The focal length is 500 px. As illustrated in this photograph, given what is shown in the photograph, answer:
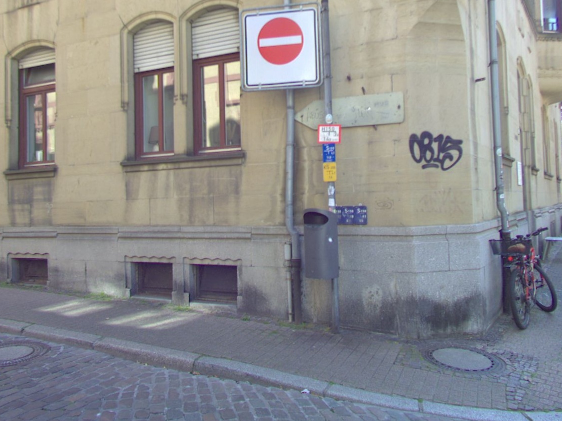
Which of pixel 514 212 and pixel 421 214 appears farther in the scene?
pixel 514 212

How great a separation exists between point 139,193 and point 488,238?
432 centimetres

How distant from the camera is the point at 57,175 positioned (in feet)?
23.8

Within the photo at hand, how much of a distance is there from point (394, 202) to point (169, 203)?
287 centimetres

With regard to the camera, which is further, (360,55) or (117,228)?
(117,228)

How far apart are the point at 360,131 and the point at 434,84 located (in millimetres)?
898

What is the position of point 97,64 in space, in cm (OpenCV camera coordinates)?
(-264, -203, 688)

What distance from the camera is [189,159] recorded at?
20.6ft

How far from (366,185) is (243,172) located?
1.52m

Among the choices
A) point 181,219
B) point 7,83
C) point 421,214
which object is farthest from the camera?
point 7,83

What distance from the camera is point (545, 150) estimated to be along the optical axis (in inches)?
532

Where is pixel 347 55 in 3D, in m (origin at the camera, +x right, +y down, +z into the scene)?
(0.73, -1.66, 5.45)

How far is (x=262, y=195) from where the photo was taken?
5925 mm

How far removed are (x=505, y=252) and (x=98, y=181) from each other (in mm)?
5536

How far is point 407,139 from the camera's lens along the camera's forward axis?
526cm

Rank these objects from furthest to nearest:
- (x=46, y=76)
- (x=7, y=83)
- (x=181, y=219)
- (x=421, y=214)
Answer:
(x=46, y=76), (x=7, y=83), (x=181, y=219), (x=421, y=214)

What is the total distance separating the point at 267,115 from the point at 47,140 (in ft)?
14.6

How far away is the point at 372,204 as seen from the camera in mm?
5415

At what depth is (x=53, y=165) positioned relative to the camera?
7615 millimetres

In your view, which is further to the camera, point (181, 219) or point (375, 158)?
point (181, 219)

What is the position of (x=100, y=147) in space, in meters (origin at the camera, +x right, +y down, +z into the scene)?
(-2.57, -0.87, 6.88)

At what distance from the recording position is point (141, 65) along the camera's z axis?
6.82 metres

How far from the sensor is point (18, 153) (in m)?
7.86
